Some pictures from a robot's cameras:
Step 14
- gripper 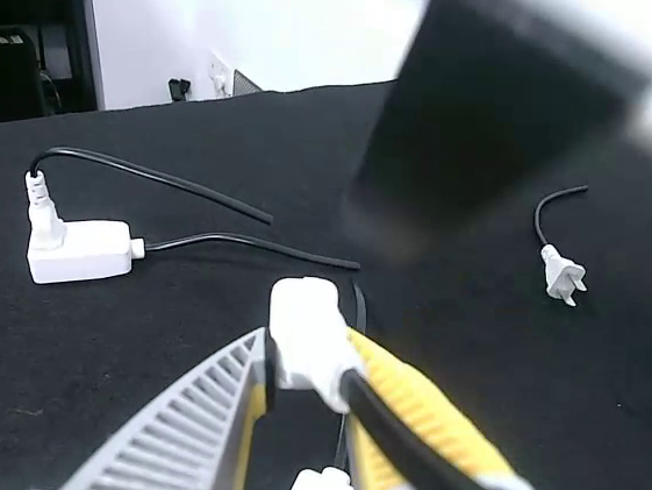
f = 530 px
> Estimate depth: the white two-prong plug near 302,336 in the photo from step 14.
The camera sees the white two-prong plug near 302,336 in the photo from step 14 at a depth of 124 mm.
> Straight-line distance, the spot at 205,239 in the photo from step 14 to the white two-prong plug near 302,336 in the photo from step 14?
The straight-line distance between the spot at 205,239 in the photo from step 14 and the white two-prong plug near 302,336 in the photo from step 14 is 208 mm.
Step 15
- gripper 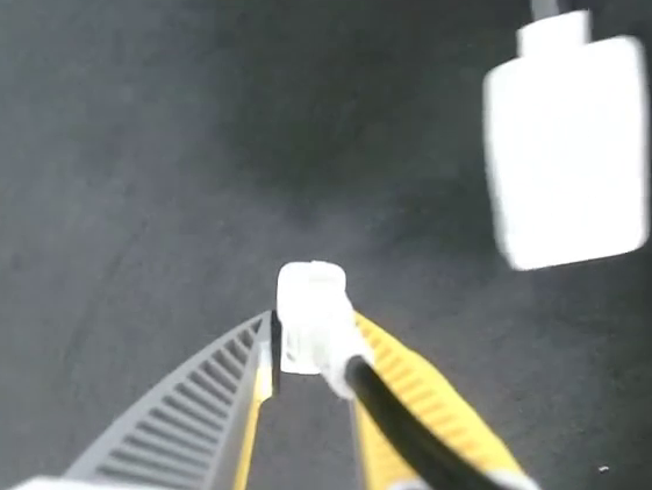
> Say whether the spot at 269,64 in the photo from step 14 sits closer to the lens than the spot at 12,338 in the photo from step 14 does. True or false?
false
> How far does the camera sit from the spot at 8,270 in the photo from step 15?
Looking through the camera, the spot at 8,270 in the photo from step 15 is about 172 mm away.
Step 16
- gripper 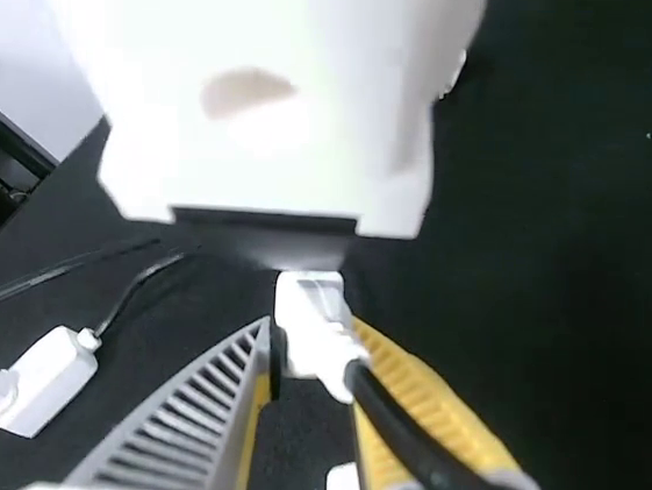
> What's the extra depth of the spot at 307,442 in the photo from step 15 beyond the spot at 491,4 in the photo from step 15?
Along the optical axis, the spot at 307,442 in the photo from step 15 lies beyond the spot at 491,4 in the photo from step 15 by 49 mm.
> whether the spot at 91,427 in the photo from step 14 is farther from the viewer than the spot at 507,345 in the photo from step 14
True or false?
false
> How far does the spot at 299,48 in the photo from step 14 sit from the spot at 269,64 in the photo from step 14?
The straight-line distance between the spot at 269,64 in the photo from step 14 and the spot at 299,48 in the photo from step 14 is 120 mm.
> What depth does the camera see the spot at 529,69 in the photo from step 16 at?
Measured from the camera, the spot at 529,69 in the photo from step 16 is 277 mm away.
